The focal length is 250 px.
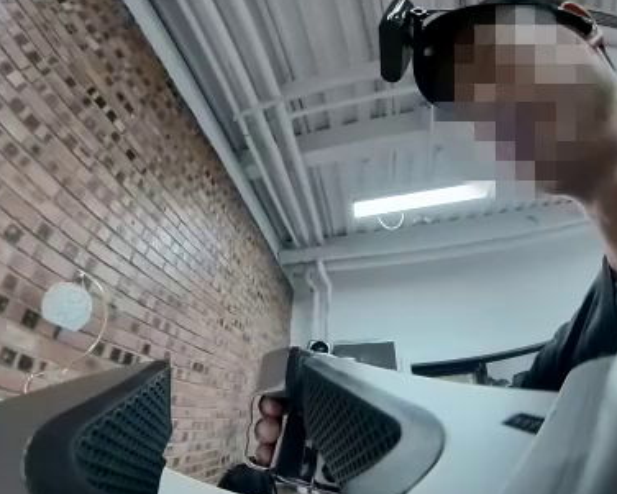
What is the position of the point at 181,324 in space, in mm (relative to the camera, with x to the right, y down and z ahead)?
(-594, 384, 1054)

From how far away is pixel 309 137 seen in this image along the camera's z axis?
216.2cm

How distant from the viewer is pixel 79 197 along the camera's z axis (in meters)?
0.57

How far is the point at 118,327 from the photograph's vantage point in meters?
0.69

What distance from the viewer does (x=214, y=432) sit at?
1.20m

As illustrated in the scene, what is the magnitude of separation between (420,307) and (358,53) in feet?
9.08

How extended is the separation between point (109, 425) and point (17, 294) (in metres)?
0.74

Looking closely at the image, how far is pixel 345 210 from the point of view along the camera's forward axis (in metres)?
3.08

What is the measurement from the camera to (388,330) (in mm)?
2980

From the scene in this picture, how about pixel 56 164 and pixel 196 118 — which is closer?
pixel 56 164

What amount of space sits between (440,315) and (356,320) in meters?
1.02

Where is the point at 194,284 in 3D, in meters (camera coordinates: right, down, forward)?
(-0.591, 0.207, 1.200)

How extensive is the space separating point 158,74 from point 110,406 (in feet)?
5.07

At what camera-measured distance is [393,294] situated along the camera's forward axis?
3.19m

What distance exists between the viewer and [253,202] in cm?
220.7

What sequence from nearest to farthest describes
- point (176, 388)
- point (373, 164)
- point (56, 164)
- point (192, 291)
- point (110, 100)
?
point (56, 164) < point (110, 100) < point (176, 388) < point (192, 291) < point (373, 164)

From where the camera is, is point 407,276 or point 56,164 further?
point 407,276

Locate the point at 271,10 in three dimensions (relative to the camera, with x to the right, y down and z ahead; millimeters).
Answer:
(-146, -1632, 1307)

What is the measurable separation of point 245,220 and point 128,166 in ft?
4.14

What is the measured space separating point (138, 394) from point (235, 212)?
187.7 centimetres

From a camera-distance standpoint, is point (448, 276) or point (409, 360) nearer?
point (409, 360)

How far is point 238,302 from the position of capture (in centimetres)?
172.7

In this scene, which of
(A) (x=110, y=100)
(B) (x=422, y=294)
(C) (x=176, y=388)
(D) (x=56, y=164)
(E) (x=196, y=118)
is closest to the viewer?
(D) (x=56, y=164)
